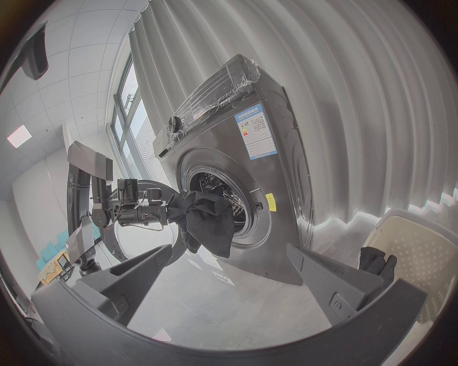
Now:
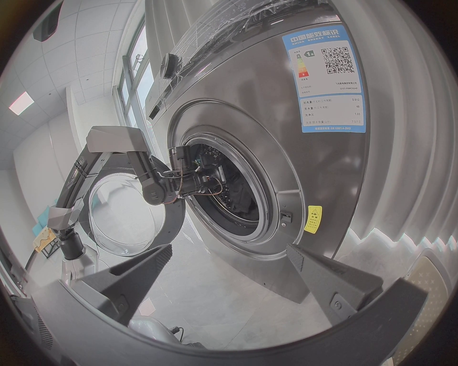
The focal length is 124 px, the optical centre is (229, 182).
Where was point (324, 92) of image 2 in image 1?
[255, 140]
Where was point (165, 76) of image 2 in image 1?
[174, 132]
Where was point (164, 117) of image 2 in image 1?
[173, 156]
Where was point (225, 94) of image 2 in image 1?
[212, 145]
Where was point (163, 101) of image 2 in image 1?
[171, 146]
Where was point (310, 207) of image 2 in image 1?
[266, 195]
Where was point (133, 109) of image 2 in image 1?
[128, 144]
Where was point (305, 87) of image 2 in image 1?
[247, 139]
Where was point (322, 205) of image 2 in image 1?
[272, 192]
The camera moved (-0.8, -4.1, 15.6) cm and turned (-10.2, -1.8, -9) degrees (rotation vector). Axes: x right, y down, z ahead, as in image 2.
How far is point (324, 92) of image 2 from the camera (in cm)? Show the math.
In image 1: (255, 140)
Lens distortion: too large to triangulate
Depth ≈ 8.2 cm
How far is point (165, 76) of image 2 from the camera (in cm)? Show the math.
In image 1: (174, 132)
Lens distortion: too large to triangulate
Depth ≈ 19.1 cm
